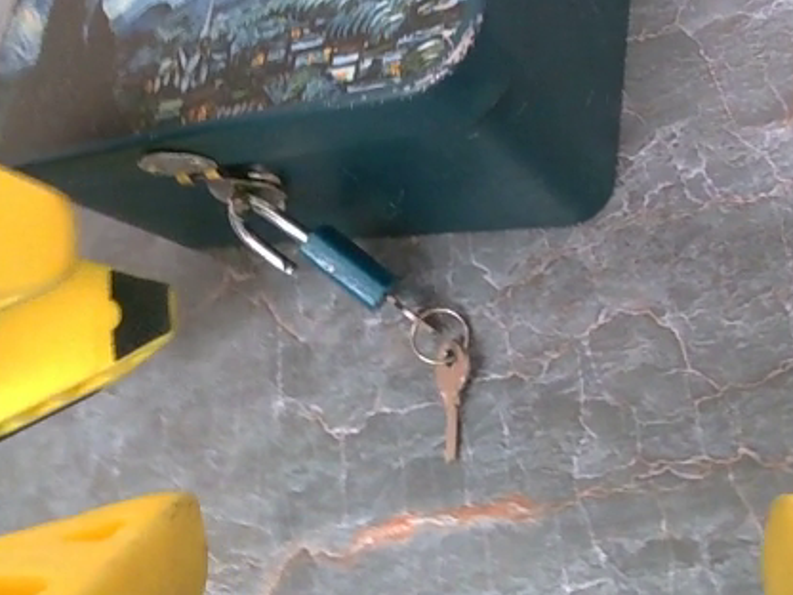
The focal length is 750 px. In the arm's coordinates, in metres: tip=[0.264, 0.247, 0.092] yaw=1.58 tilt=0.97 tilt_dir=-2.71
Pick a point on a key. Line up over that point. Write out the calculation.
Key: pixel (456, 361)
Where the gripper would land: (676, 540)
Offset right in the image ≈ -0.054 m
Offset up in the image ≈ 0.045 m
Image right, in the arm's axes = (cos(yaw), sin(yaw)) = (cos(1.58), sin(1.58)) = (-0.009, 1.000)
Image up, in the arm's axes = (-sin(yaw), cos(yaw)) = (-1.000, -0.009)
Move = offset right * image right + offset up * image up = -0.054 * (-0.009, 1.000) + 0.045 * (-1.000, -0.009) = (-0.045, -0.054) m
New position = tip + move = (0.264, 0.247) + (-0.045, -0.054) = (0.219, 0.193) m
Distance to move = sqrt((-0.045)^2 + (-0.054)^2) = 0.070 m
Lined up before the move (within 0.02 m)? 0.070 >= 0.02, so no
